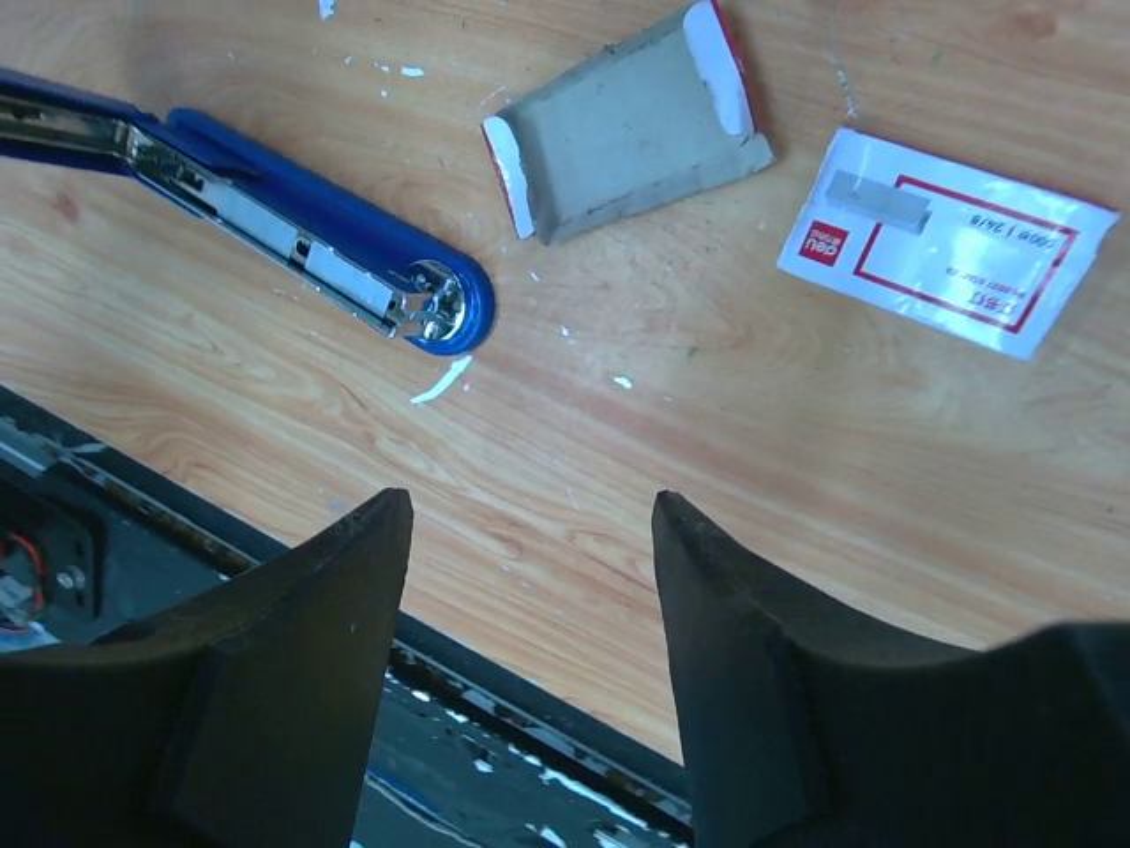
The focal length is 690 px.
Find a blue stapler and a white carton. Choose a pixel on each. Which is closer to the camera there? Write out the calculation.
Blue stapler: pixel (417, 290), depth ≈ 22.5 cm
White carton: pixel (979, 255), depth ≈ 17.0 cm
Compare the depths: 17.0 < 22.5
Answer: white carton
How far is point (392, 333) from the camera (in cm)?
22.9
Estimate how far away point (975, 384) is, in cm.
19.0
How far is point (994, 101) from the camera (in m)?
0.17
